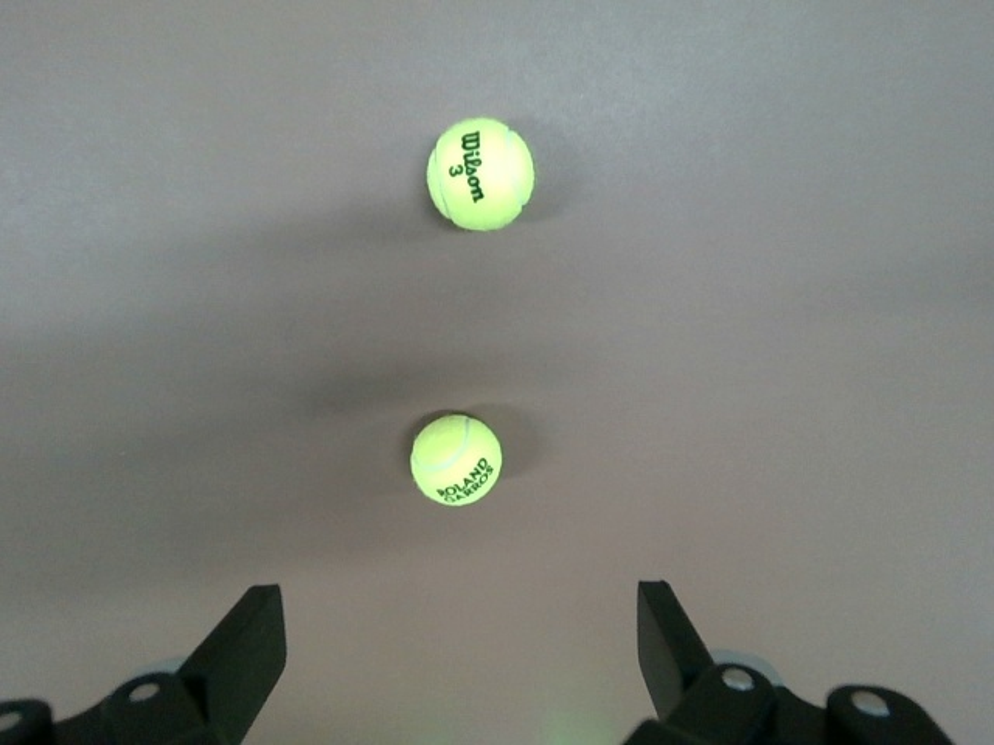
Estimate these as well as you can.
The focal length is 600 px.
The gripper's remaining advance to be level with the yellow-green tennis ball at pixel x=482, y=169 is 22.2 cm.
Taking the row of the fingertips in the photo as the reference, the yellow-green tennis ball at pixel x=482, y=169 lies above it.
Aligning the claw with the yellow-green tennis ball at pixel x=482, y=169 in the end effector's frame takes 0.2 cm to the right and 16.0 cm up.
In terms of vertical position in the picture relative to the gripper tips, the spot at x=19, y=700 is further down.
